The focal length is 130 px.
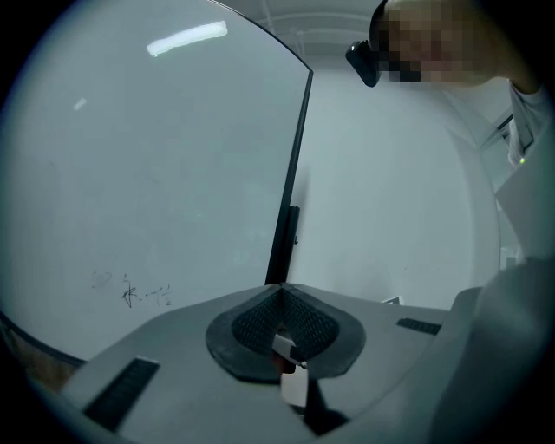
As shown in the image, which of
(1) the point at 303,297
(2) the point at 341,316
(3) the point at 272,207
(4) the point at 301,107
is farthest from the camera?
(4) the point at 301,107

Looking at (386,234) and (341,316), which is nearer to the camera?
(341,316)

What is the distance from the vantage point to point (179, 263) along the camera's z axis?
134 millimetres

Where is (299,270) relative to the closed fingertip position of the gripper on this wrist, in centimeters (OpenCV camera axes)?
(8.4, 16.1, 43.2)

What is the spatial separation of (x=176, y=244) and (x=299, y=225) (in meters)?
0.50

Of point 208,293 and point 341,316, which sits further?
point 208,293

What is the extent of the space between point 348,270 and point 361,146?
2.112 ft

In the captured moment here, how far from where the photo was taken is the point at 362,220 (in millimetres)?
517

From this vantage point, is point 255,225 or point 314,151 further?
point 314,151

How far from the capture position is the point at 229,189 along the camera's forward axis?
17.5cm

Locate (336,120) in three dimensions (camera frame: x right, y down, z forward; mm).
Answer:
(361, -629, 650)

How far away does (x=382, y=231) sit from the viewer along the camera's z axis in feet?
1.58

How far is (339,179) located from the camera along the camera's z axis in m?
0.58

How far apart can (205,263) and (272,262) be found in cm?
11.0

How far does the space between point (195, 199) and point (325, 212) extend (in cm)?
52.2

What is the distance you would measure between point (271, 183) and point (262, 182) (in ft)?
0.06

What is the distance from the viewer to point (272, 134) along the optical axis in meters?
0.22

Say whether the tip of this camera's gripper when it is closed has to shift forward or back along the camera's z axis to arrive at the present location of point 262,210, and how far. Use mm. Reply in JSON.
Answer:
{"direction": "forward", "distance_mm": 98}

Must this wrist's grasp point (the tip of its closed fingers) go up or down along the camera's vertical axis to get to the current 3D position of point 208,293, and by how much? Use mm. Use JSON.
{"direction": "down", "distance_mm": 46}

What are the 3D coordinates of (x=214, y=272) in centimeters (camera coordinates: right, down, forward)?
(-8.7, 7.0, 16.2)

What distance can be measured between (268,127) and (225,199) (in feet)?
0.53

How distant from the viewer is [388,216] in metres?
0.49

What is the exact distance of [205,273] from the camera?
6.06 inches

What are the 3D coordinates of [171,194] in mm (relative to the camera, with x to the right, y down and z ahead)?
(-127, -32, 129)

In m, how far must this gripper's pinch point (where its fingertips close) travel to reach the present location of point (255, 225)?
0.11

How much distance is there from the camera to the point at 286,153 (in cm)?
24.1

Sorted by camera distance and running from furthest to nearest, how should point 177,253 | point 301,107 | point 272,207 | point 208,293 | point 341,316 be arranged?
point 301,107 > point 272,207 > point 208,293 > point 177,253 > point 341,316
